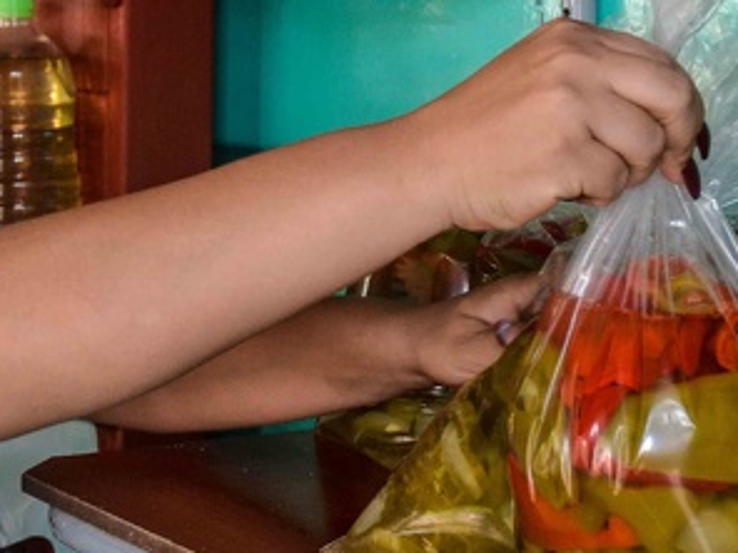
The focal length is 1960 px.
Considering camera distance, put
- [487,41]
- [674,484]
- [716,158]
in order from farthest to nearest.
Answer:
[487,41]
[716,158]
[674,484]

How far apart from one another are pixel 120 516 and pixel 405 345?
0.23 metres

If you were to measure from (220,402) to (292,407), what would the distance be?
0.07m

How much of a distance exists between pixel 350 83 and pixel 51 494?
2.27ft

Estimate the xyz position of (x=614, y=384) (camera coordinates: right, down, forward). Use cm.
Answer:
(12, 5, 93)

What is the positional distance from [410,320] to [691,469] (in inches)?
17.1

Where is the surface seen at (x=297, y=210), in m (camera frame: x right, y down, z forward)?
(-0.03, -0.03, 0.92)

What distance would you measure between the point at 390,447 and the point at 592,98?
50 cm

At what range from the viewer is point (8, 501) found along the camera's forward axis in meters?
1.89

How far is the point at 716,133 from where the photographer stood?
3.88 ft

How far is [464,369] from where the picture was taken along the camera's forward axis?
49.9 inches

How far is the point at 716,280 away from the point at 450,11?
780 millimetres

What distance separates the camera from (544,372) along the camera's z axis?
98 centimetres

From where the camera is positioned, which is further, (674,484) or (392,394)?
(392,394)

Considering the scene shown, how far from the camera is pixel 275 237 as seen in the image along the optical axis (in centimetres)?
93

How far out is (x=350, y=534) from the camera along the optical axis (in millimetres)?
1124

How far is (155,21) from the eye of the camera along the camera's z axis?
1.91m

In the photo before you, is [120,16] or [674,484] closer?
[674,484]

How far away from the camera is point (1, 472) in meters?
1.88

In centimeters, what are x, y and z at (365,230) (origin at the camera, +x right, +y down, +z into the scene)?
(0, -2, 92)

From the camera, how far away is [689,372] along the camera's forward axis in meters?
0.92

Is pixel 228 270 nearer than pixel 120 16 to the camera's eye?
Yes

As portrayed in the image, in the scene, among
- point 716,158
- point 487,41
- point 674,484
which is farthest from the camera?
point 487,41
